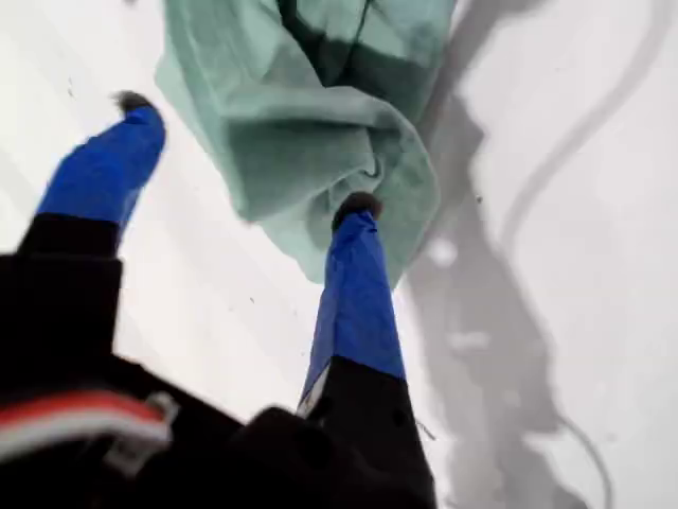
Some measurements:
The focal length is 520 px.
Which object has the greater depth, the point at (x=145, y=21) or the point at (x=525, y=323)? The point at (x=145, y=21).
Order the point at (x=514, y=200) and the point at (x=150, y=270) by distance to the camera: which is closest? The point at (x=514, y=200).
What's the z-distance of the point at (x=493, y=317) from the camera, in m? Approximately 0.321m.
I'd like the distance from the camera to the point at (x=621, y=427). In m, please. Approximately 0.301m.
Not the pixel distance, the real one: how far is the point at (x=493, y=317) from the point at (x=150, y=270), in m? Approximately 0.282m.
I want to know how far the point at (x=528, y=462) is from the camera. In m, please. Approximately 0.329m.
I'd like to know the distance between the point at (x=621, y=427) and the point at (x=528, y=462). In m, please. Approximately 0.060m.
